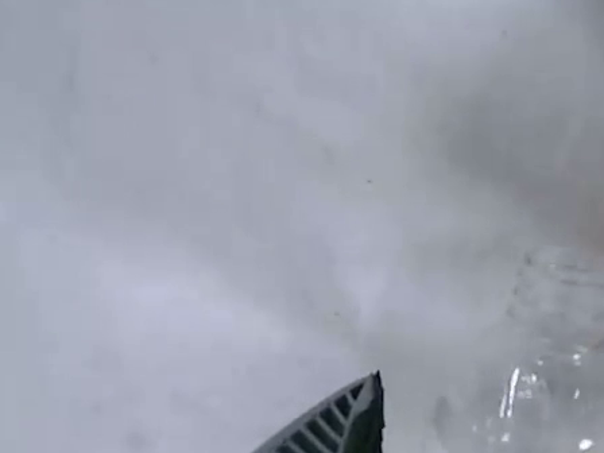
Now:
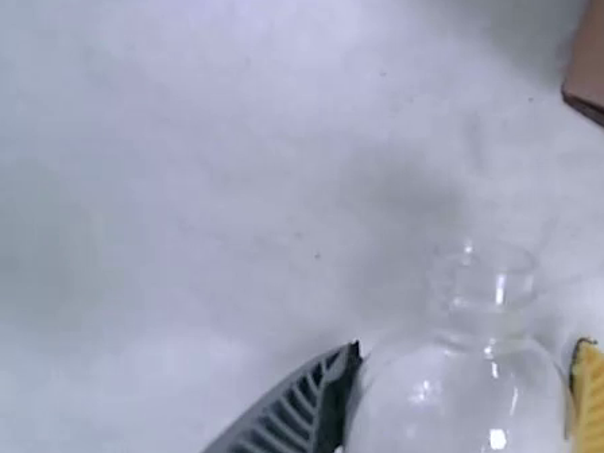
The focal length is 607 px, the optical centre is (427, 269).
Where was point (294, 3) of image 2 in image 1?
out of view
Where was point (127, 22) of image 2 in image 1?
out of view
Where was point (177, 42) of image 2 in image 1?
out of view
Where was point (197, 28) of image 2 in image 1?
out of view
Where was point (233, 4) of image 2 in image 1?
out of view
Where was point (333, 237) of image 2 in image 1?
[384, 138]
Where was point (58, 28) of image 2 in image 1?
out of view
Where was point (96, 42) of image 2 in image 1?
out of view
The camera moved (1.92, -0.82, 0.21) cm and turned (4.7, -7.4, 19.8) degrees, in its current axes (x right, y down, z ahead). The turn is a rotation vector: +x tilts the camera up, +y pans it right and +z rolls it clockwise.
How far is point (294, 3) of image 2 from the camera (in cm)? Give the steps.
In image 1: out of view, so can't triangulate
Estimated depth ≈ 10.7 cm
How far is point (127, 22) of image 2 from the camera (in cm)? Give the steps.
In image 1: out of view, so can't triangulate
Estimated depth ≈ 10.8 cm
